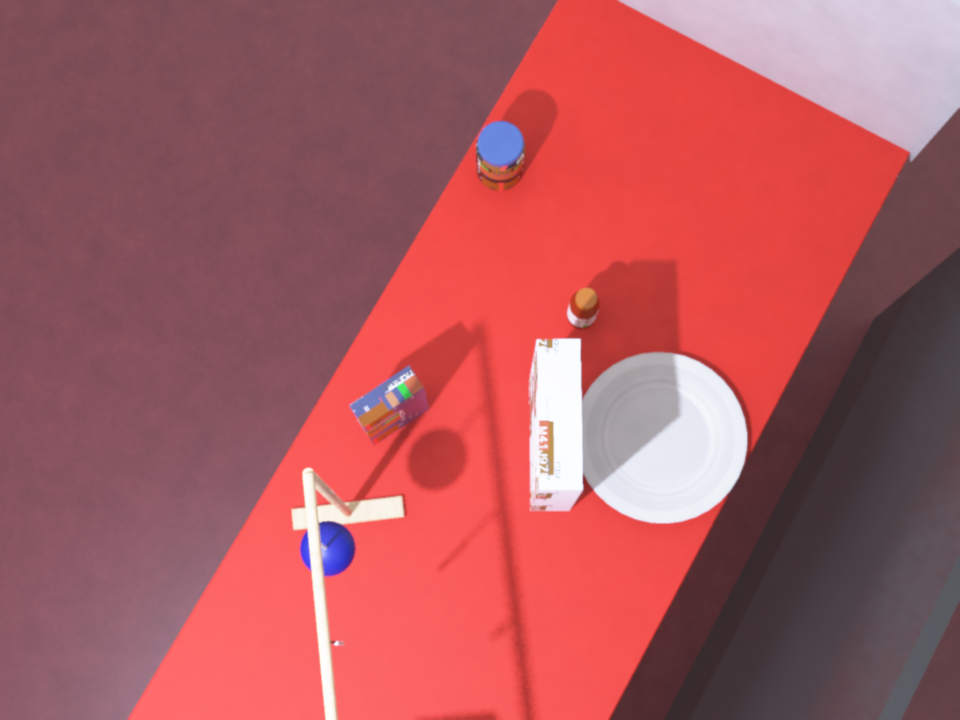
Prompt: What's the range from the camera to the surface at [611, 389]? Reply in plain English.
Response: The camera sees the surface at [611, 389] at a depth of 2.03 m.

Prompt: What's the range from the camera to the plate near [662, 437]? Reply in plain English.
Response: The camera sees the plate near [662, 437] at a depth of 2.03 m.

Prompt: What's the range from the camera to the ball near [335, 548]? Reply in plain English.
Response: The camera sees the ball near [335, 548] at a depth of 1.64 m.

